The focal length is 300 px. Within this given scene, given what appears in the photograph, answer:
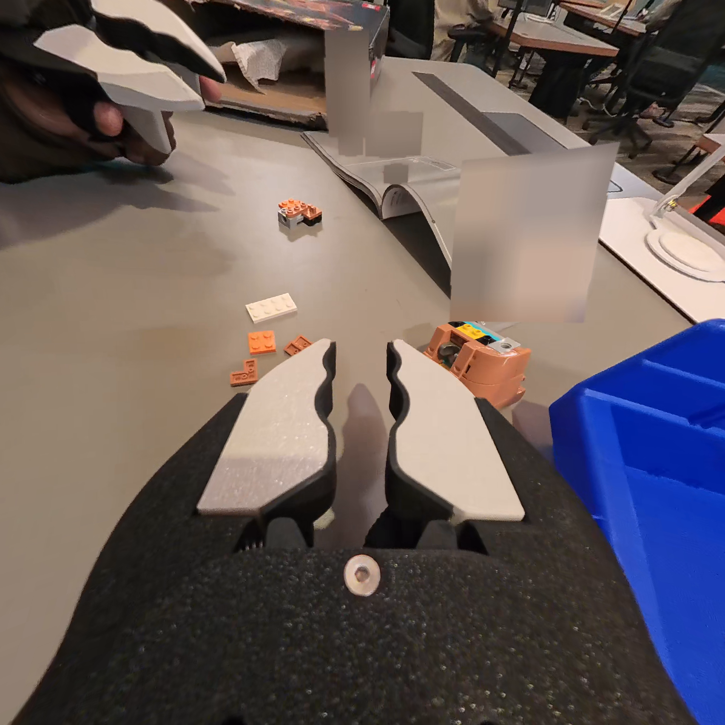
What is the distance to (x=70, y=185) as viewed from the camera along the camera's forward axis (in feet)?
0.88

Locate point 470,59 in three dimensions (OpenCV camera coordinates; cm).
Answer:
(65.4, -183.5, 184.4)

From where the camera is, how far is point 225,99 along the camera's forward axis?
368mm

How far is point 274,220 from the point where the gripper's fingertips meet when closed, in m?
0.20

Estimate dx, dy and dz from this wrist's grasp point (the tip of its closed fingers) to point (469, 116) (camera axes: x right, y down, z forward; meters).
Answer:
(0.177, -0.396, 0.356)

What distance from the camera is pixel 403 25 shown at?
173.7 cm

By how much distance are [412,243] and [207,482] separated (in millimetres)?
275

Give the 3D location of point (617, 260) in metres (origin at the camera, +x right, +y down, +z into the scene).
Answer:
(0.268, -0.107, 0.321)

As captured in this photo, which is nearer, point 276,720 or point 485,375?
point 276,720

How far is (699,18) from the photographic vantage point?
226.2cm

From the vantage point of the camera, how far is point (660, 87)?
8.549 ft

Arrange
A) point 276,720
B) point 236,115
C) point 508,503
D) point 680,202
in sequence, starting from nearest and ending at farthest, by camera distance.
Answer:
point 276,720
point 508,503
point 236,115
point 680,202

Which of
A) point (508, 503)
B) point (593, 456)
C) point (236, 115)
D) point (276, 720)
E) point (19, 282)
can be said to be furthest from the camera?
point (236, 115)

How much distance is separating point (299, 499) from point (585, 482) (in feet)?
0.43

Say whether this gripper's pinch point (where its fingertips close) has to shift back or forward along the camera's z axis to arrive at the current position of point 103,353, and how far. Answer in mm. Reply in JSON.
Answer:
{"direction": "forward", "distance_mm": 40}

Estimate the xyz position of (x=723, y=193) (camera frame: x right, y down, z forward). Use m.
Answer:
(1.405, -0.658, 1.184)

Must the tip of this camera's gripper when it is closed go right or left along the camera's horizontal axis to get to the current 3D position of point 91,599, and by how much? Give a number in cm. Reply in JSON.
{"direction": "left", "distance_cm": 4.4}

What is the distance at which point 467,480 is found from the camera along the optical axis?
0.07 metres

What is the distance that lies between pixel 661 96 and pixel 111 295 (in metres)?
4.36

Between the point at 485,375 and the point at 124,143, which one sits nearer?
the point at 485,375

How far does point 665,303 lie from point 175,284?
1.412ft

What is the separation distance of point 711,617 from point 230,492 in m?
0.23

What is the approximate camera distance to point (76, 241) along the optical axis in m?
0.23

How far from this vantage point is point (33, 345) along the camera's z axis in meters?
0.18

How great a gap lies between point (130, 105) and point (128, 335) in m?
0.15

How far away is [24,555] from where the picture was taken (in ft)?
0.42

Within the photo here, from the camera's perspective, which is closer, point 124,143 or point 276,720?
point 276,720
